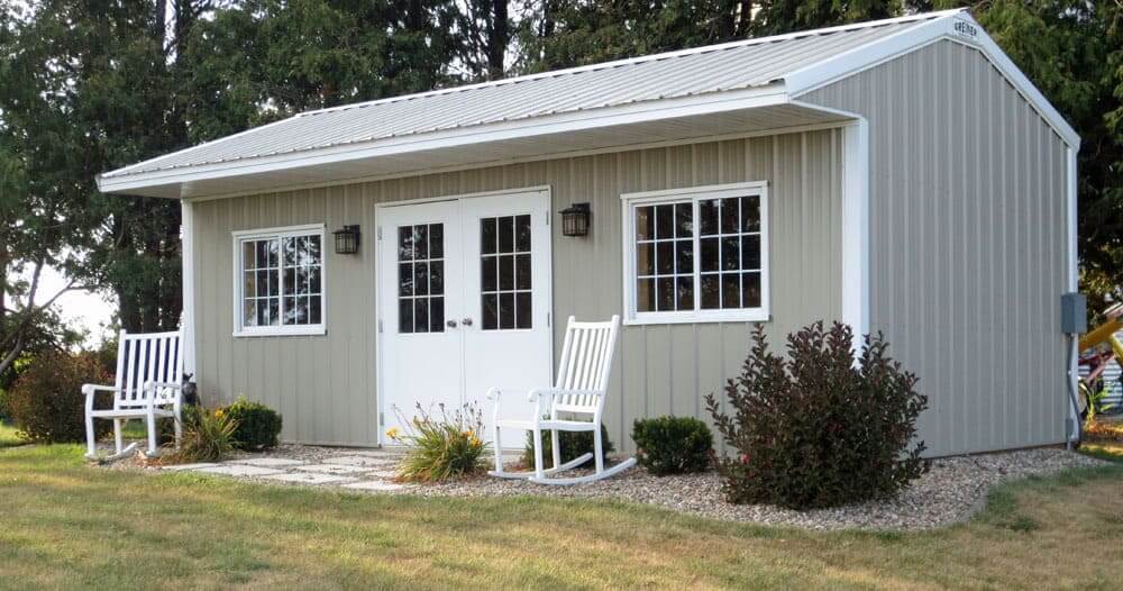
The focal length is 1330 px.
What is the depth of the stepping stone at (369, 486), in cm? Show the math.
Opposite edges: (341, 486), (404, 486)
Physical span ≈ 36.5 cm
Span in the image = 404 - 341 = 63 px
Depth = focal length · physical span / span in the image = 1330 · 36.5 / 63 = 770.6 cm
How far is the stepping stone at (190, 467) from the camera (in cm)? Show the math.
Opposite edges: (160, 467), (219, 467)
Physical span ≈ 39.0 cm
Span in the image = 219 - 160 = 59 px
Depth = focal length · physical span / span in the image = 1330 · 39.0 / 59 = 879.2 cm
